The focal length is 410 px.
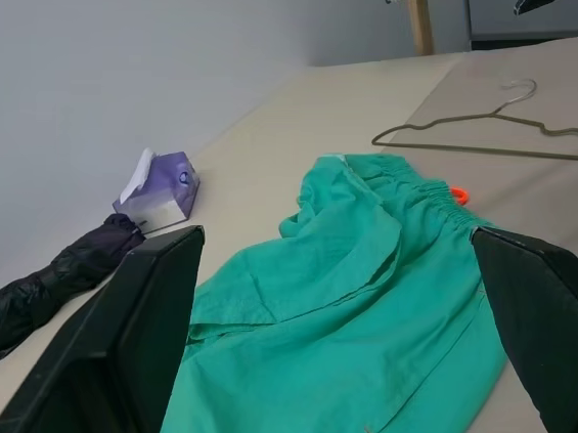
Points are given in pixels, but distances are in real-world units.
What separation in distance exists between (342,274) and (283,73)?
26.75 inches

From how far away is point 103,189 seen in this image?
674 millimetres

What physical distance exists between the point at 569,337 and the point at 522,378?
2.0 cm

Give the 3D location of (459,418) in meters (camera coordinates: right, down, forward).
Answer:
(0.102, 0.121, 0.234)

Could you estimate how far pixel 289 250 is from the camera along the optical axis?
0.383 meters

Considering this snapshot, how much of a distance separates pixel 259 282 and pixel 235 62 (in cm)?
58.2

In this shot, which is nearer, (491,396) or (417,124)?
(491,396)

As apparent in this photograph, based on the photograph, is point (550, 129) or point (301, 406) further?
point (550, 129)

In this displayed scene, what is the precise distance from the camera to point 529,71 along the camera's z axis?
23.06 inches

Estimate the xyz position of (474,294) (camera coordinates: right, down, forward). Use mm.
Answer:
(140, 59, 298)

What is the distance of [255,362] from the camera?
12.43 inches

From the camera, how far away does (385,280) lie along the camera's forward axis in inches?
12.63

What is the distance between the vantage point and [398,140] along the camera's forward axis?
0.556 meters

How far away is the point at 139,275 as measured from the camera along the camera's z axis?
0.239ft

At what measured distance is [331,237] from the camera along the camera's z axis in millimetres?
384

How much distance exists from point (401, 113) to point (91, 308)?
0.620m

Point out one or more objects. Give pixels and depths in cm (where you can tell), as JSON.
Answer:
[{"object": "small orange tag", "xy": [458, 193], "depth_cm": 41.2}, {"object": "thin wire hanger", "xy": [484, 150]}]

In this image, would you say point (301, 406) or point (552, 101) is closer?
point (301, 406)
